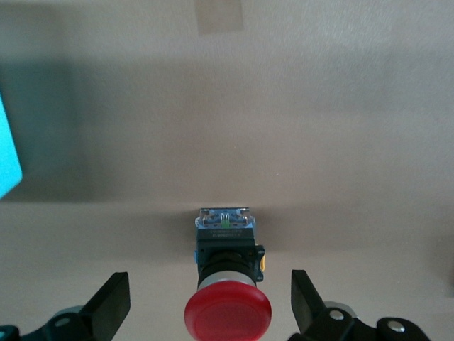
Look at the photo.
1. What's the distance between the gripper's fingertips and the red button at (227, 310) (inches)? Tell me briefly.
Approximately 1.6 inches.
